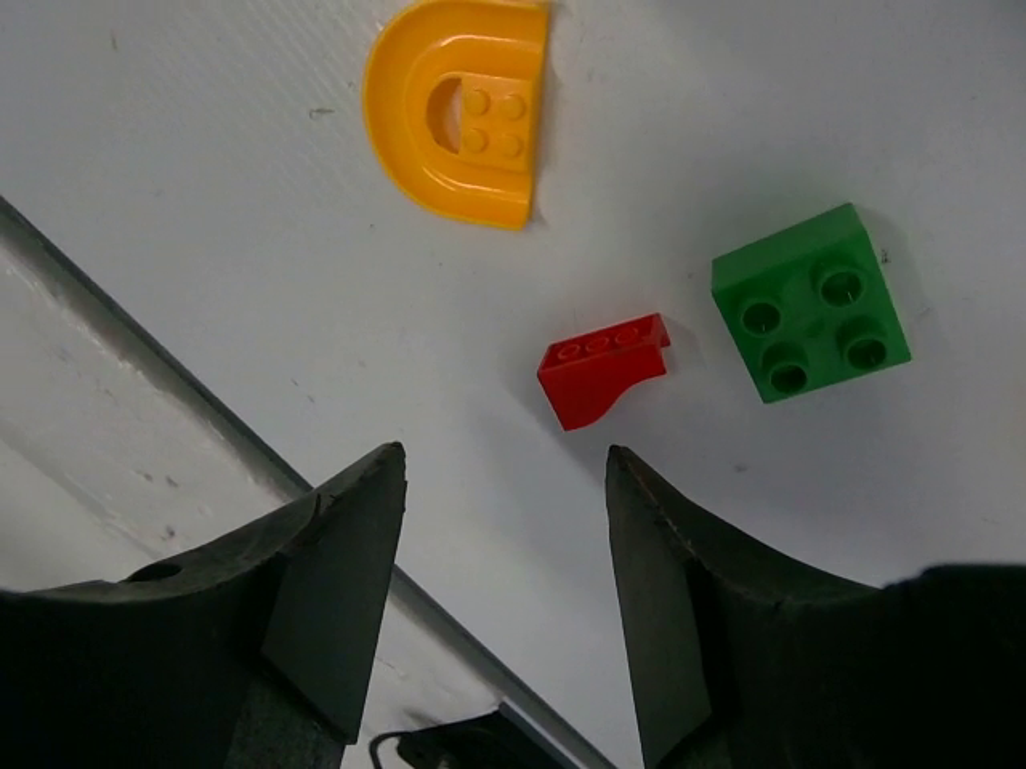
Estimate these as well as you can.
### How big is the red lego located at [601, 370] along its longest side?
Estimated 1.3 in.

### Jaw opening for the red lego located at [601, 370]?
Just about 0.8 in.

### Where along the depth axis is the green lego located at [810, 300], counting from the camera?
About 5.1 in from the camera.

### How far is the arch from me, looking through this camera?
I'd say 5.4 in.

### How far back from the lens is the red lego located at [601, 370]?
Estimated at 6.2 in.

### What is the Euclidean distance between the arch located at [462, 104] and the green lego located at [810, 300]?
Straight line: 3.3 in.

